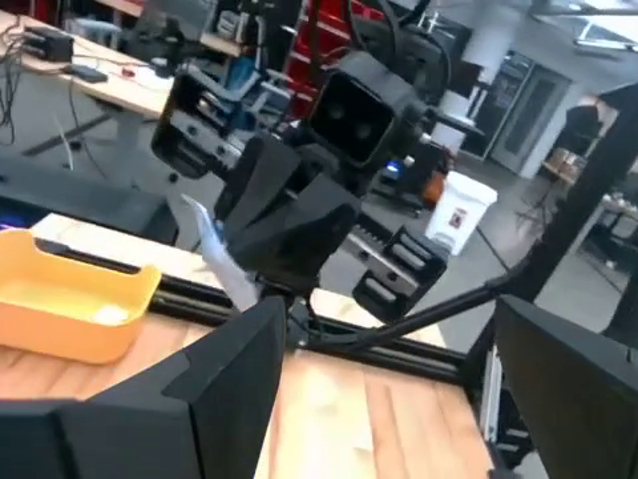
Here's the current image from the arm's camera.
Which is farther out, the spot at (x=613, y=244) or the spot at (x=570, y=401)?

The spot at (x=613, y=244) is more distant.

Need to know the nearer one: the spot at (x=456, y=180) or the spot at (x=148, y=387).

The spot at (x=148, y=387) is closest.

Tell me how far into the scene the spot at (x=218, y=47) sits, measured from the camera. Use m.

The depth is 3.74 m.

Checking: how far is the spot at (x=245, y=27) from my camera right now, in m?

3.97 m, roughly.

